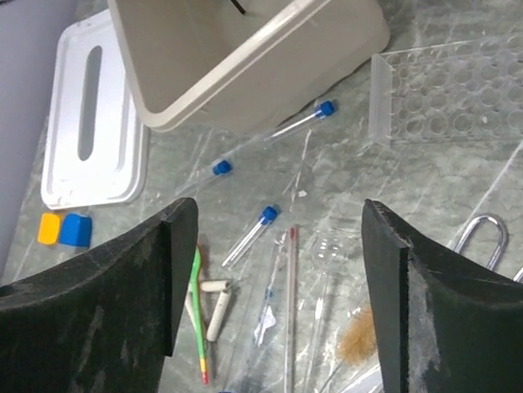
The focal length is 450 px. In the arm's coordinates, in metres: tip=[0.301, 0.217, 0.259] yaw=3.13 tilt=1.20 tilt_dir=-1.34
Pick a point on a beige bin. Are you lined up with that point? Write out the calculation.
Beige bin: pixel (228, 68)
Going straight down, the gripper lands at: (459, 248)
Offset right in the picture ≈ -0.114 m
Offset up in the picture ≈ 0.122 m
Picture right, in the arm's axes = (cos(yaw), sin(yaw)) = (cos(3.13), sin(3.13)) = (-1.000, 0.012)
Picture up, in the arm's axes = (-sin(yaw), cos(yaw)) = (-0.012, -1.000)
Move = offset right * picture right + offset up * picture up = -0.114 * (-1.000, 0.012) + 0.122 * (-0.012, -1.000) = (0.113, -0.123) m
New position = tip + move = (0.301, 0.217) + (0.113, -0.123) = (0.414, 0.094) m
Distance to move = sqrt(0.113^2 + (-0.123)^2) = 0.167 m
Lined up (within 0.02 m)? 0.167 >= 0.02, so no
